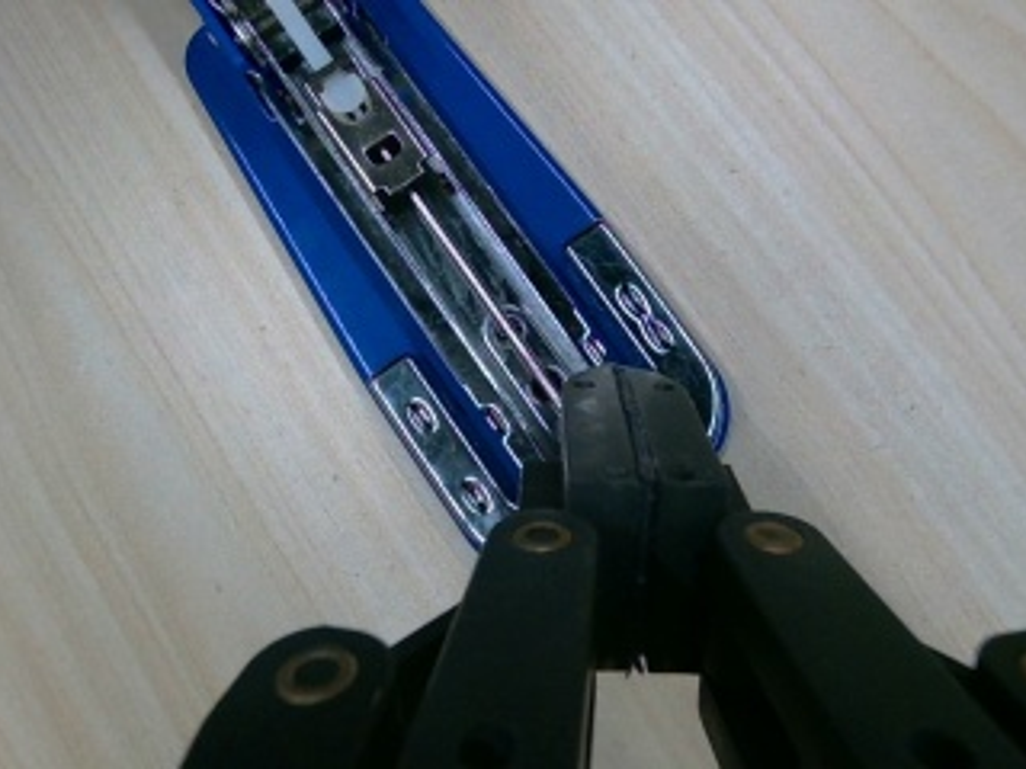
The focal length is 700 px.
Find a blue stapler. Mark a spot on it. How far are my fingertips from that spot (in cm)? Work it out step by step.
Where the fingertips would meet: pixel (612, 424), depth ≈ 11.2 cm
Blue stapler: pixel (485, 293), depth ≈ 13.0 cm
Ahead = object depth − fingertip depth = 13.0 − 11.2 = 1.8 cm
Right of the fingertips ≈ -2.2 cm
Down from the fingertips ≈ -2.3 cm
Total distance = √(ahead² + right² + down²) = √(1.8² + (-2.2)² + (-2.3)²) = 3.7 cm
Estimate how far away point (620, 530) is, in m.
0.07
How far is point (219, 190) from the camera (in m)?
0.15
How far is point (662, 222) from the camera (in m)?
0.15
